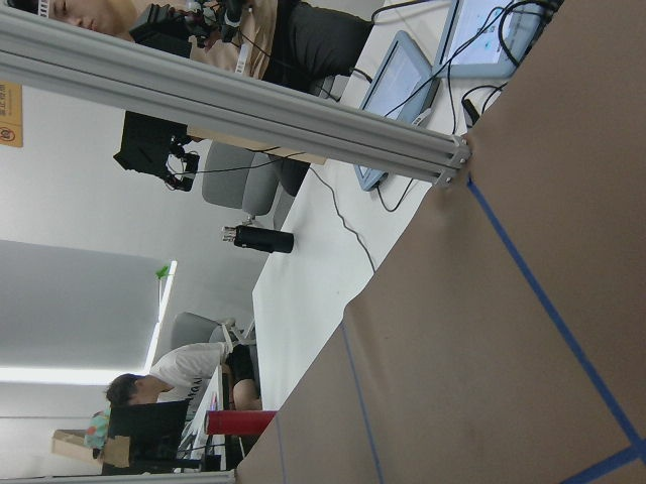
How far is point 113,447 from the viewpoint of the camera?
1.997 m

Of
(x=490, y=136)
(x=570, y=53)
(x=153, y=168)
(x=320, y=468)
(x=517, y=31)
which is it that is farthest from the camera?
(x=153, y=168)

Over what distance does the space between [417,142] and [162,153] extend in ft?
2.883

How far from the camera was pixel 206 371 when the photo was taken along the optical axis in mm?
2571

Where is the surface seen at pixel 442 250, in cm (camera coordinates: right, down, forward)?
(16.3, 1.4, 64.2)

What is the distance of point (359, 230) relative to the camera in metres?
1.104

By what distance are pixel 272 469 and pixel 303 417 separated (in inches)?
9.03

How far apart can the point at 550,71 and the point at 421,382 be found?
0.421 metres

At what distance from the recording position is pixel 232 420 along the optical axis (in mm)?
1293

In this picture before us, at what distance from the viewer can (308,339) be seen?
1.287 metres

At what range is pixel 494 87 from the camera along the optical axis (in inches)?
28.88

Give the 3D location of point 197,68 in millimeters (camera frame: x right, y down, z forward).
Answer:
(-129, -175, 474)

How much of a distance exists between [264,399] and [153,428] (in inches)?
31.87

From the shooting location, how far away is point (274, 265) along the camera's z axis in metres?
1.666

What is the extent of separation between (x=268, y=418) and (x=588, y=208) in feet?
3.639

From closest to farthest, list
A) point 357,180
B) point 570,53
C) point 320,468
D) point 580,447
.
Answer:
point 580,447
point 570,53
point 320,468
point 357,180

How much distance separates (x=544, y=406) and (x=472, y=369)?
0.105 m

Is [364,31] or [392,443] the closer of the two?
[392,443]

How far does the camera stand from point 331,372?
0.900m

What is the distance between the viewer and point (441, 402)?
0.599 m

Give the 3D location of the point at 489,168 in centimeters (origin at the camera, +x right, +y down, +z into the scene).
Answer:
(20.5, -8.9, 58.0)

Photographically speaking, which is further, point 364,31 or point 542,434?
point 364,31
